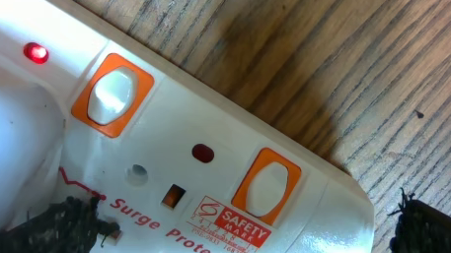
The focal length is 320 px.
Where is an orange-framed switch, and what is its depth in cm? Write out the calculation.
Pixel: (114, 64)
Edges: (92, 126), (134, 64)
Size in pixels = √((134 - 92)² + (126 - 64)²) = 75 px
Physical size ≈ 2.2 cm
Depth = focal length × physical size / size in pixels = 320 × 2.2 / 75 = 9.4 cm
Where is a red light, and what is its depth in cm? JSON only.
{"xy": [36, 51], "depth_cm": 9.0}
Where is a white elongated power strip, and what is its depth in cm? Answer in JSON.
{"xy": [231, 205], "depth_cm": 10.1}
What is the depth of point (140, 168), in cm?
9.8
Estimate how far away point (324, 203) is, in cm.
10.5
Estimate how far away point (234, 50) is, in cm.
11.4
